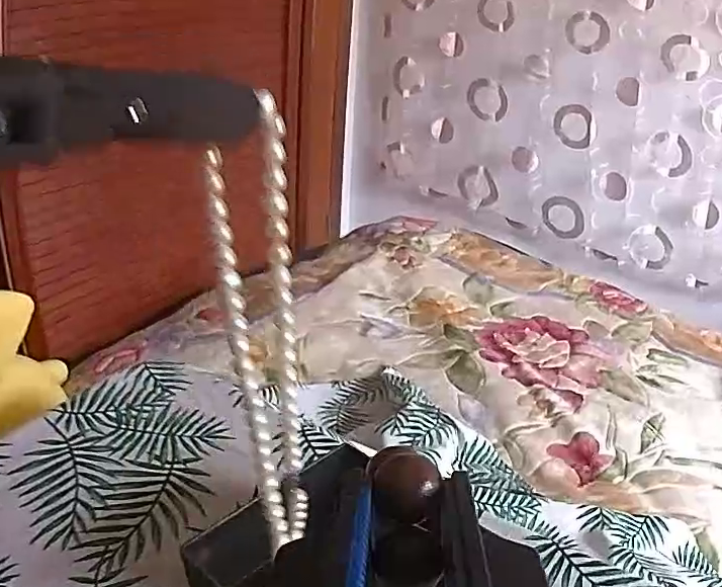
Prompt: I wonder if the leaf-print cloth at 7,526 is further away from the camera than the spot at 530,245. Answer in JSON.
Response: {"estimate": false}

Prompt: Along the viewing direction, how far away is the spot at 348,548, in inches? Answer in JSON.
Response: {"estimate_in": 4}

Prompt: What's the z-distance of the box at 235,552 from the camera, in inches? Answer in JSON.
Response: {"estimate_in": 13}

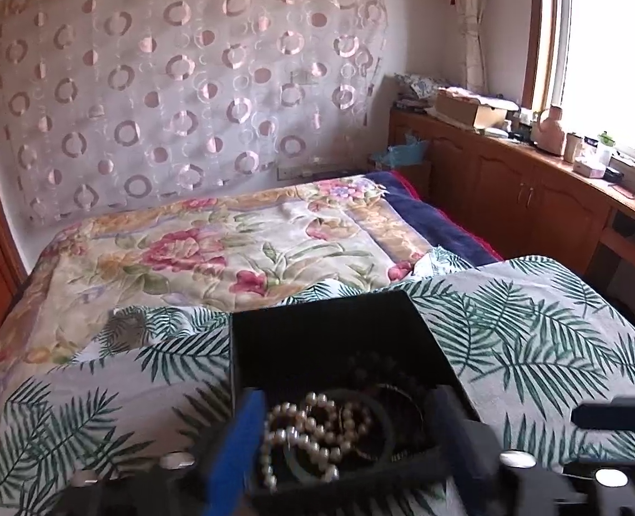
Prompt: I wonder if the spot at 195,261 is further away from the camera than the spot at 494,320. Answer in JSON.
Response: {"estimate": true}

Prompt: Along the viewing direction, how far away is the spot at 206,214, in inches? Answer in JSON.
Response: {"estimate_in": 47}

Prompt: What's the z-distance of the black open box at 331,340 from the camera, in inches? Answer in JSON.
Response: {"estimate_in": 10}

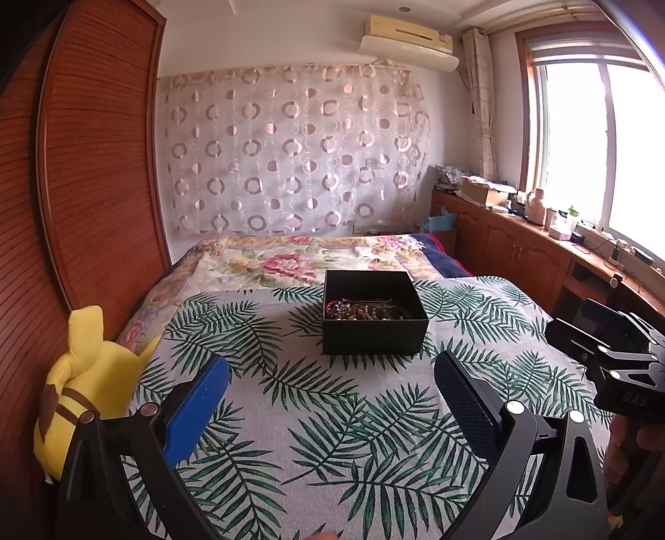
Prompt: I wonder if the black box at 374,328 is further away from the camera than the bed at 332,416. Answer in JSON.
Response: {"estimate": true}

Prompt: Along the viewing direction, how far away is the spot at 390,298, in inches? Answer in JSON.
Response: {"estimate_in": 16}

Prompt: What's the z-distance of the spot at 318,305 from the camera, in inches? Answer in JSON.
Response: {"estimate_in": 16}

